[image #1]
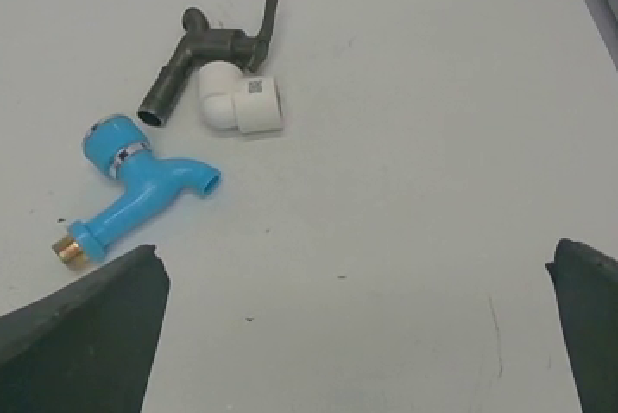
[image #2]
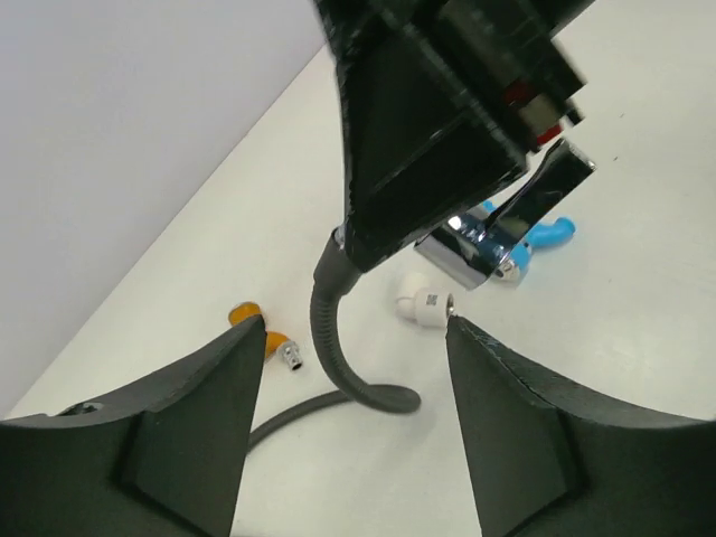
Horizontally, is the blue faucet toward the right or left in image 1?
Left

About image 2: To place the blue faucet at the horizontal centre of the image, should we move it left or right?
Left

